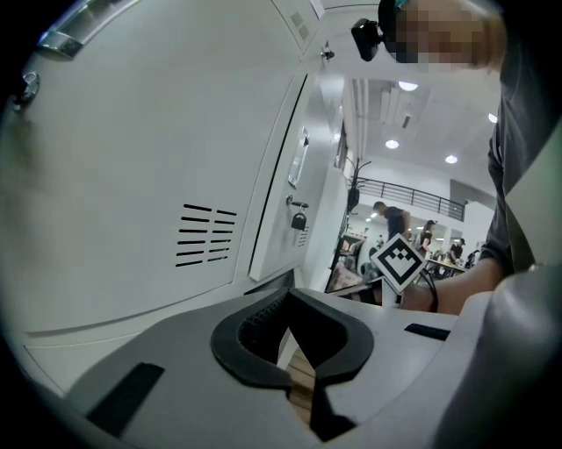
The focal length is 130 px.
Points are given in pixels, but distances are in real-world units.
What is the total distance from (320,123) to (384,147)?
6230 mm

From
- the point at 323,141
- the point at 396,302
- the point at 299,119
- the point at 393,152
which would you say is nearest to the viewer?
the point at 396,302

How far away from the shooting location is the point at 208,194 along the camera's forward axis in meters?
0.114

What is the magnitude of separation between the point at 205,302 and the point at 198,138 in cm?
18.0

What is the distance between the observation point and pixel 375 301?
0.516 feet

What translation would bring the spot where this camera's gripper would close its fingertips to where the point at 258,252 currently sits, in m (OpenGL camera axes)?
(-0.048, 0.009, -0.093)

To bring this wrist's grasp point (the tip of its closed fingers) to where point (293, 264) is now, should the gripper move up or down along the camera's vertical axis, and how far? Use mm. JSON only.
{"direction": "down", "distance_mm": 64}

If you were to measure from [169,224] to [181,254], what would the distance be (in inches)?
1.21

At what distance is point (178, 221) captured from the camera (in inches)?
3.71

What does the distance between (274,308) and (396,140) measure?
6.262 meters

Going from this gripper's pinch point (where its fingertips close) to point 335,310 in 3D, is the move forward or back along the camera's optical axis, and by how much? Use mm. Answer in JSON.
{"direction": "back", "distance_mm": 39}

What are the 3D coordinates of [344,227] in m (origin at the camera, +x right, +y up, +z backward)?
(0.577, -0.033, -1.212)

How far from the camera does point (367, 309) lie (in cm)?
6.8

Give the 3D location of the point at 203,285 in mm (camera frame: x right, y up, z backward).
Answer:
(-93, -70, -130)

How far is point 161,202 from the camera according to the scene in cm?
7.8

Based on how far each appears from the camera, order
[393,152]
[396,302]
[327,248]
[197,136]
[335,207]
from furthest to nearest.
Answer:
[393,152], [327,248], [335,207], [396,302], [197,136]

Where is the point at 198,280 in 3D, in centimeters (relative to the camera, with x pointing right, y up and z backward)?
(-9.3, -6.1, -12.4)

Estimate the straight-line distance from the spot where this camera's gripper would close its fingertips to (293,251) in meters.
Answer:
0.220

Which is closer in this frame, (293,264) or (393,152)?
(293,264)

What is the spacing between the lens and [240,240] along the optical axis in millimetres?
173

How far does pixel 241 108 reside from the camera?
0.111 metres

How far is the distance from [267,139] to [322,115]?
245 millimetres

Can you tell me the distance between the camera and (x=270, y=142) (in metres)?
0.171

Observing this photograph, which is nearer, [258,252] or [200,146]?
[200,146]

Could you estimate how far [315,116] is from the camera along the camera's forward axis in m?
0.245

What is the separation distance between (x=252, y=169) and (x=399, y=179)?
6.761 meters

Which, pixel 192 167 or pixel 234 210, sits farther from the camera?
pixel 234 210
